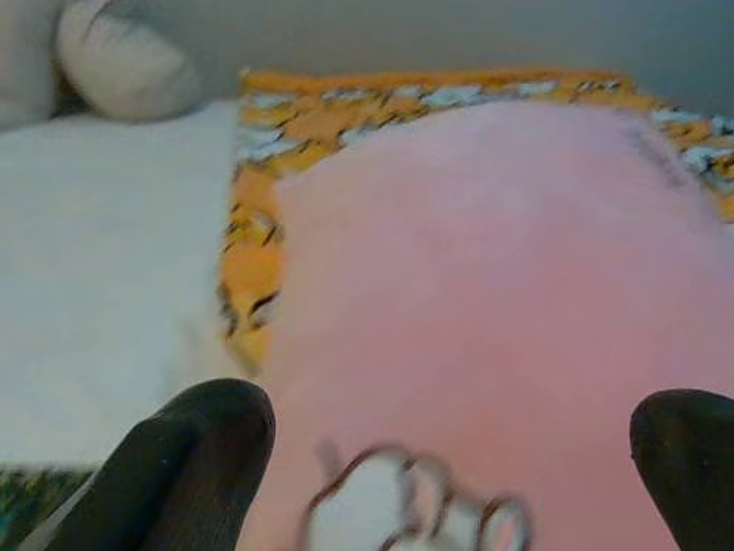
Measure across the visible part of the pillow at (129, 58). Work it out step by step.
Real size ≈ 16.6 cm
Edge pixels: (94, 108), (151, 29)
Size in the image = sqrt((151 - 94)^2 + (108 - 29)^2) = 97 px
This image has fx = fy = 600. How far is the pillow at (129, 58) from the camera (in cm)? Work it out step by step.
Depth = focal length * real size / size in the image = 600 * 16.6 / 97 = 102.7 cm
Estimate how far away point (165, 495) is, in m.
0.066
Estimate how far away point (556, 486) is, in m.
0.166
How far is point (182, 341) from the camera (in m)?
0.469
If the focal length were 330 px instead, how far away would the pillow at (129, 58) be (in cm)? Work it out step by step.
Depth = focal length * real size / size in the image = 330 * 16.6 / 97 = 56.5 cm
